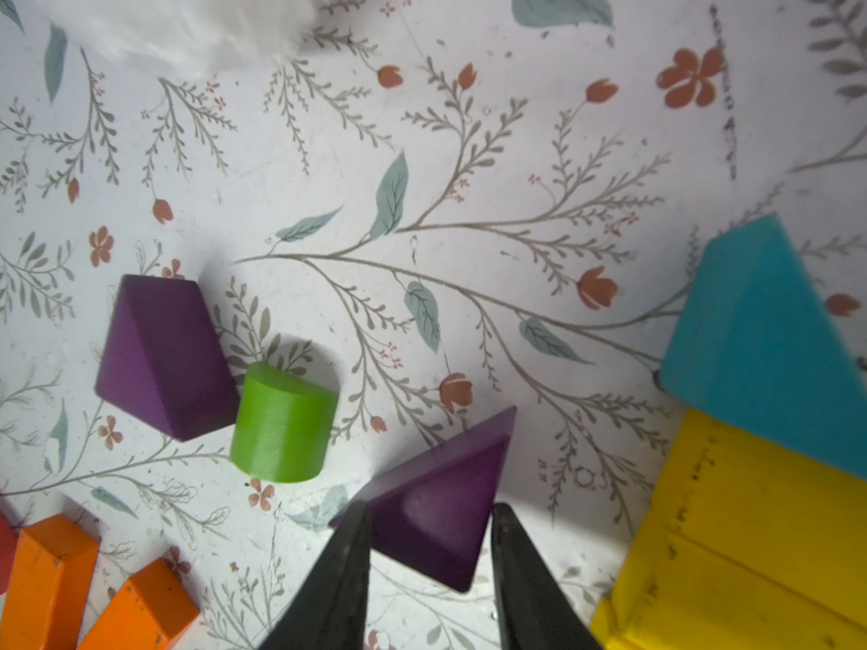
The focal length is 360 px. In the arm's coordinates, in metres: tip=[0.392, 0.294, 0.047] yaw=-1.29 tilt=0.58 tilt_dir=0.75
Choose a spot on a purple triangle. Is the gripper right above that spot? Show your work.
Purple triangle: at (439, 506)
Where the gripper would land: (435, 522)
Error right in the image ≈ 0.001 m
Error up in the image ≈ 0.004 m
Image right, in the arm's axes = (cos(yaw), sin(yaw)) = (cos(-1.29), sin(-1.29)) = (0.277, -0.961)
Image up, in the arm's axes = (-sin(yaw), cos(yaw)) = (0.961, 0.277)
Move = error right × image right + error up × image up = 0.001 × (0.277, -0.961) + 0.004 × (0.961, 0.277) = (0.004, 0.000) m
Target = tip + move = (0.392, 0.294) + (0.004, 0.000) = (0.396, 0.294) m
Length of the move = √(0.004² + 0.000²) = 0.004 m
Lined up (within 0.02 m)? 0.004 < 0.02, so yes
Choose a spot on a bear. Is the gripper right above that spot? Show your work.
Bear: at (186, 27)
Where the gripper would land: (435, 522)
Error right in the image ≈ -0.055 m
Error up in the image ≈ 0.117 m
Image right, in the arm's axes = (cos(yaw), sin(yaw)) = (cos(-1.29), sin(-1.29)) = (0.277, -0.961)
Image up, in the arm's axes = (-sin(yaw), cos(yaw)) = (0.961, 0.277)
Move = error right × image right + error up × image up = -0.055 × (0.277, -0.961) + 0.117 × (0.961, 0.277) = (0.097, 0.085) m
Target = tip + move = (0.392, 0.294) + (0.097, 0.085) = (0.489, 0.379) m
Length of the move = √(0.097² + 0.085²) = 0.129 m
Lined up (within 0.02 m)? 0.129 ≥ 0.02, so no
